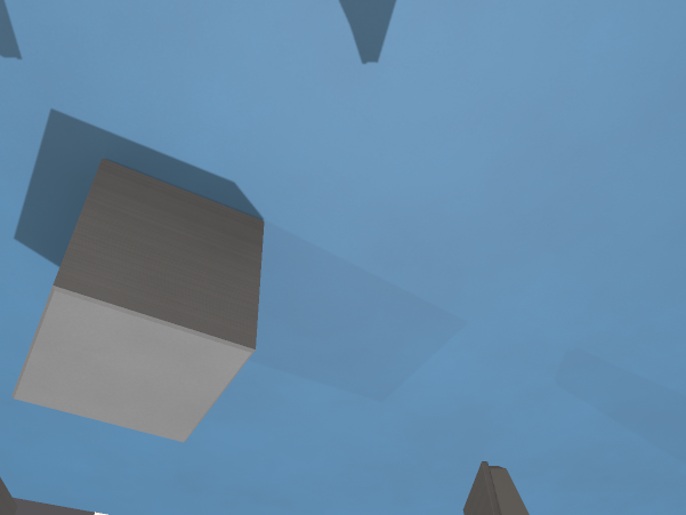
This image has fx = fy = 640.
Q: Which sits further from the lens, the spot at (80, 295) or the spot at (247, 313)?
A: the spot at (247, 313)
Q: The spot at (312, 407) vs the spot at (303, 56), which is nearer the lens?
A: the spot at (303, 56)
Q: Looking at this photo, is the spot at (34, 61) or the spot at (153, 450) farther from where the picture was taken?
A: the spot at (153, 450)
Q: Say the depth of the block at (147, 307).
A: 169 millimeters
Q: How far off is the spot at (235, 126) from whoever took this picture?
A: 193 millimeters
